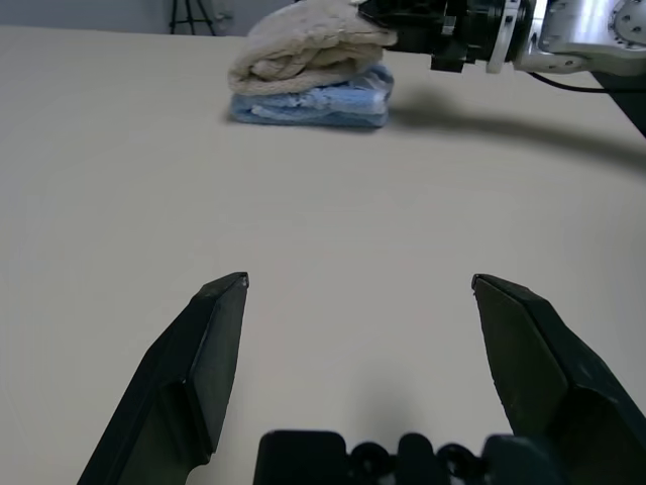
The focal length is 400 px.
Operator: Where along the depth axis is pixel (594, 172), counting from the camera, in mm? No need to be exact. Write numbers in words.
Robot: Three hundred sixty-four millimetres
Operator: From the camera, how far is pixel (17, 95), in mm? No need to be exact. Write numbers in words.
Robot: Five hundred forty-four millimetres
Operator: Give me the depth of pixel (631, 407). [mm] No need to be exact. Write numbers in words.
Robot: Sixty-nine millimetres
